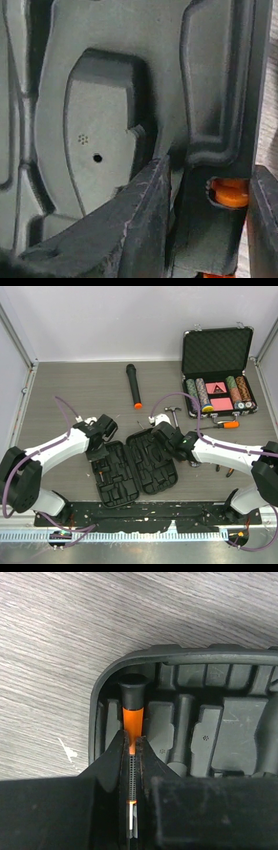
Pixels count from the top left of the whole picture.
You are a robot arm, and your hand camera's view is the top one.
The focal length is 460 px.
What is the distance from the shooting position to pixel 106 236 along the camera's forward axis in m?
0.088

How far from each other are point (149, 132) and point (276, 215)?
6.5 cm

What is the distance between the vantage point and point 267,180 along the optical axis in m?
0.121

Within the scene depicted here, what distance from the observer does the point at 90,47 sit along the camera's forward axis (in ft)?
0.512

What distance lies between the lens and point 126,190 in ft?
0.386

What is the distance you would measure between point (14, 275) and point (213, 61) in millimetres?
103

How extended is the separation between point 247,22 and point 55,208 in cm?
9.8

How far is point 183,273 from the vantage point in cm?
14.1

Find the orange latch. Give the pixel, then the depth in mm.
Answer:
(225,193), 130 mm

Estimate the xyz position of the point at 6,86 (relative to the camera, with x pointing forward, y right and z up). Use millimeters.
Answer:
(167, -45, 18)

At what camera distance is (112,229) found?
0.092 metres

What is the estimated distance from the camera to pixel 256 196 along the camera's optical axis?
11.1cm

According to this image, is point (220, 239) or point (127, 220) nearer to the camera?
point (127, 220)

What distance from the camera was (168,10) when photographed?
0.476 feet

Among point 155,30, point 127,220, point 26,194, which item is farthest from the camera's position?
point 26,194

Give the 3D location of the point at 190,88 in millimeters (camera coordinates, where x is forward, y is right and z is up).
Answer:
(137, 16, 15)

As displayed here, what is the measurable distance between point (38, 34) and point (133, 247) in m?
0.098
